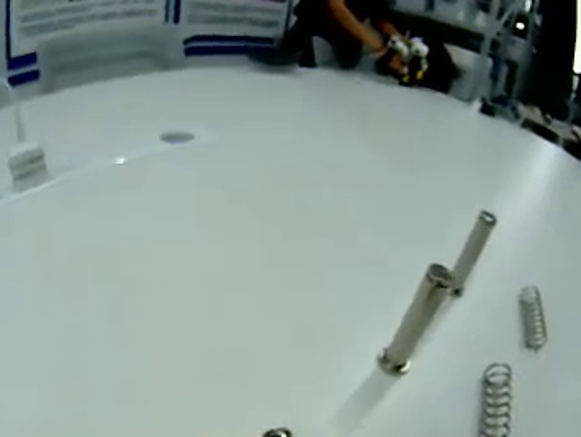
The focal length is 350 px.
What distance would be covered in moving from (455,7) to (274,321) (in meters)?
2.60

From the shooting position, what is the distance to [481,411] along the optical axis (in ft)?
0.42

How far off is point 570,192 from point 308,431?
0.73 meters

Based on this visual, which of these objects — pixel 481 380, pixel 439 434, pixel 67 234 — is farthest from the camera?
pixel 67 234

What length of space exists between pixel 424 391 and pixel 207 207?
19.0 cm

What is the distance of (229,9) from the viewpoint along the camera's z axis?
202.6 cm

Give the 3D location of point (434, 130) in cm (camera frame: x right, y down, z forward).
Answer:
(28.3, -18.4, 63.7)

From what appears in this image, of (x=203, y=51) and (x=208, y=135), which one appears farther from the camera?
(x=203, y=51)

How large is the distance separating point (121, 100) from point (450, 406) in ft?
2.10

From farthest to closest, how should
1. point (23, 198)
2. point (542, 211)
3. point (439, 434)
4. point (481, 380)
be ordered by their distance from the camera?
1. point (542, 211)
2. point (23, 198)
3. point (481, 380)
4. point (439, 434)

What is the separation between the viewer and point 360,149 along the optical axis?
16.57 inches

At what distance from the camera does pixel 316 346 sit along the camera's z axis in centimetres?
15.6

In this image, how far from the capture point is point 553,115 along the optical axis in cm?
404.9

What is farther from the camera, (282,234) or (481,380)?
(282,234)

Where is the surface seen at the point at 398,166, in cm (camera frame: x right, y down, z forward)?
(12.6, -6.4, 39.4)

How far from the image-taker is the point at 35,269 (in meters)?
0.17

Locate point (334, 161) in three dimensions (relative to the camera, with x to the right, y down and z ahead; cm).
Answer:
(4.7, -6.2, 37.0)

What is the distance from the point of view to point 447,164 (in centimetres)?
44.4

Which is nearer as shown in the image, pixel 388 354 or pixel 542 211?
pixel 388 354

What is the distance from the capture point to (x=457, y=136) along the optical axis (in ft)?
2.10

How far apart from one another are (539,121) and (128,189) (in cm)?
582.1

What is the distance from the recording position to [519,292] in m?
0.22

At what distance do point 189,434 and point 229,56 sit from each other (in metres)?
2.49
